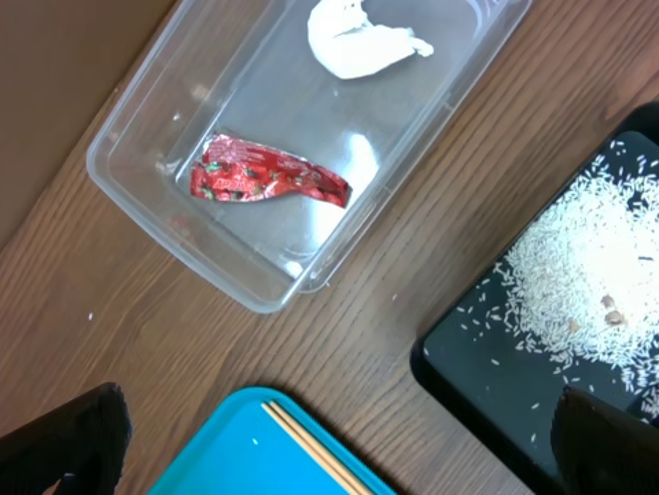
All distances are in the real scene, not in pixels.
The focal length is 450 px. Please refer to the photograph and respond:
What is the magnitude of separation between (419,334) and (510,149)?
17.1cm

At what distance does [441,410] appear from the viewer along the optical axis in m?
0.371

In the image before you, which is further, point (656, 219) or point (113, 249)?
point (113, 249)

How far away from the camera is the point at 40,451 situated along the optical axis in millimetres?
70

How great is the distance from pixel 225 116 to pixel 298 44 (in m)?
0.092

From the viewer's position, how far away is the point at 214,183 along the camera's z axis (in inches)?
14.99

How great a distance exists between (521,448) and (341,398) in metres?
0.151

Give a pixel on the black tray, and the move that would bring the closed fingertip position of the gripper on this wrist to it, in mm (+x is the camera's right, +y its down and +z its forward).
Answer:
[453,343], offset (101, 44, 272)

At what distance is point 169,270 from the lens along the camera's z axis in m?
0.424

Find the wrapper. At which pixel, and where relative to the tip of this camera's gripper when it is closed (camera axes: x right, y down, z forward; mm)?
[268, 175], offset (-52, -95, 277)

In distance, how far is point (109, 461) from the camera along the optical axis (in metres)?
0.090

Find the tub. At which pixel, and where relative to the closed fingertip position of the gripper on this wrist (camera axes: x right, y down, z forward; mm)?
[164,102], offset (-131, -148, 255)

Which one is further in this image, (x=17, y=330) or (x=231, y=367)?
(x=17, y=330)

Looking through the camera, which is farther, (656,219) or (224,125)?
(224,125)

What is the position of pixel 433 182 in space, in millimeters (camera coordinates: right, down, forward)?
(88, -55, 376)

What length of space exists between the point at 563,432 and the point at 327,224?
1.010 feet

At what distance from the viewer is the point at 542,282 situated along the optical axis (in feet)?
1.157

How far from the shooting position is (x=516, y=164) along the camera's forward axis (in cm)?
36.2

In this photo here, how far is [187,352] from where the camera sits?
419 mm

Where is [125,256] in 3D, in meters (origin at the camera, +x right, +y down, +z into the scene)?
(-0.197, 0.009, 0.434)
